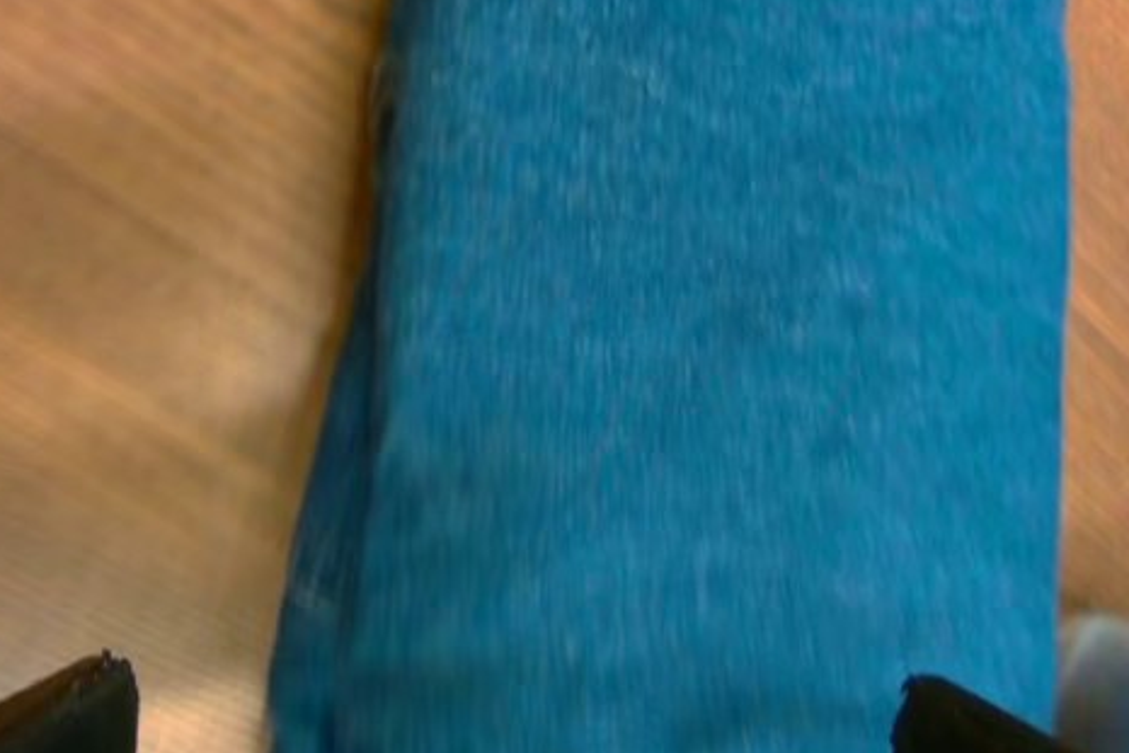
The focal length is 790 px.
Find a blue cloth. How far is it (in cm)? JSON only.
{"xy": [684, 497], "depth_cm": 19.1}
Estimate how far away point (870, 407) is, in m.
0.199
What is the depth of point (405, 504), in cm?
16.8
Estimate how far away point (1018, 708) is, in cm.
21.1
